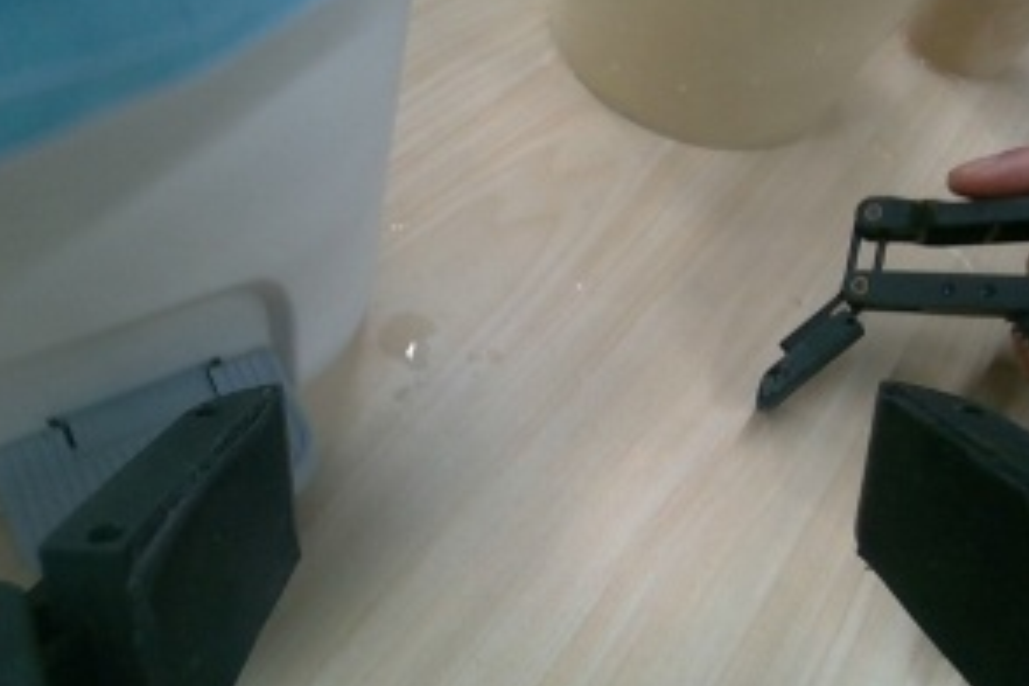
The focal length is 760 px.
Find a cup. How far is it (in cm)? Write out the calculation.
Pixel: (719, 47)
Edges: (561, 52), (869, 52)
Span in pixels = 869 - 561 = 308 px
Physical span ≈ 12.0 cm
Depth = focal length · physical span / span in pixels = 760 · 12.0 / 308 = 29.6 cm
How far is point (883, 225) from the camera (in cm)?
22.4
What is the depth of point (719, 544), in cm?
22.7
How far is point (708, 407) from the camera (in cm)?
25.1
